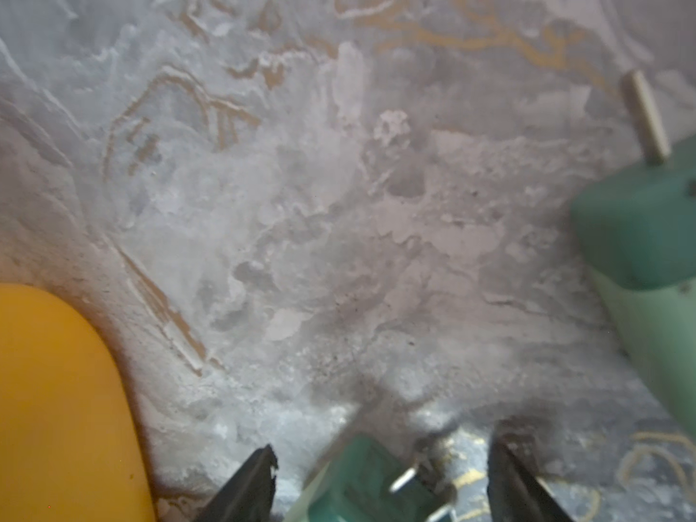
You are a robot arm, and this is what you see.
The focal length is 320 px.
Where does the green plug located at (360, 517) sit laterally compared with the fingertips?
Left 0.7cm

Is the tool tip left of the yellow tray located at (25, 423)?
No

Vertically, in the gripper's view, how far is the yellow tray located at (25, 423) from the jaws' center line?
Up 1.2cm

